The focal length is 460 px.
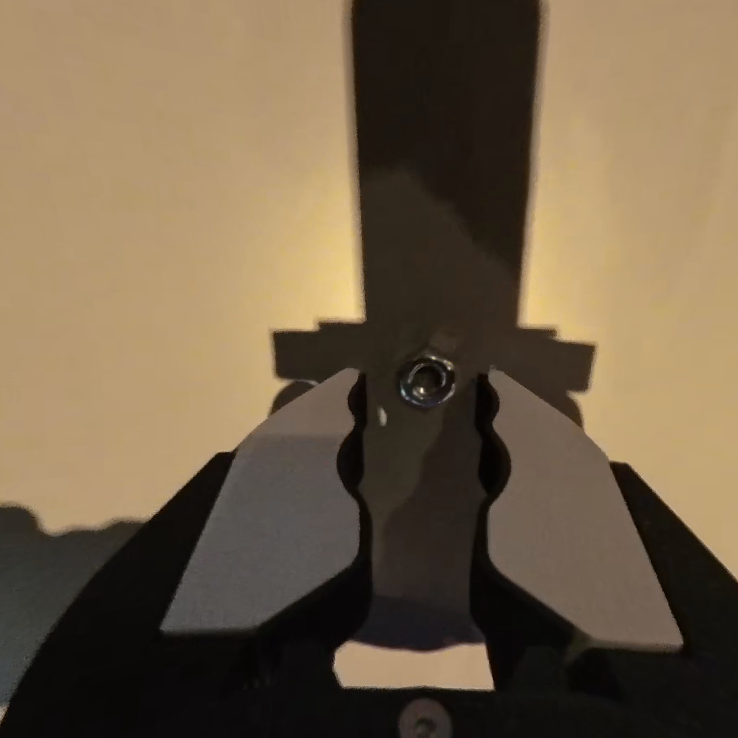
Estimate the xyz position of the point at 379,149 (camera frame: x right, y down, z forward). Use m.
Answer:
(0.004, -0.059, 0.131)

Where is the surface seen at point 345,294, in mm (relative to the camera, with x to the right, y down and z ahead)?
(-6, -22, 145)

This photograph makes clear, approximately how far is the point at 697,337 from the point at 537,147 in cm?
7.5

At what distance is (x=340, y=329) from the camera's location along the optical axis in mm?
148

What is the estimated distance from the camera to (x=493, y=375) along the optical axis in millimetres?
115

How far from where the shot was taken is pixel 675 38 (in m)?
0.113

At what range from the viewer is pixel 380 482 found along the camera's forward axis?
163 millimetres

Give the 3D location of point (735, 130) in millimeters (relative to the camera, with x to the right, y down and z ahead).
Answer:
(97, -62, 116)

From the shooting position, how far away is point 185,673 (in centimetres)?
5.7

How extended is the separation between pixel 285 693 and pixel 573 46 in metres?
0.148

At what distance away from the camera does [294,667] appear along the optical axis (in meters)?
0.055

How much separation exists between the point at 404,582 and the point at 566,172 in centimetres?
15.2

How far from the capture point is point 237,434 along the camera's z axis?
0.165 metres

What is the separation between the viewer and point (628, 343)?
0.136 meters

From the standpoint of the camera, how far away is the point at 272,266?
0.145 m
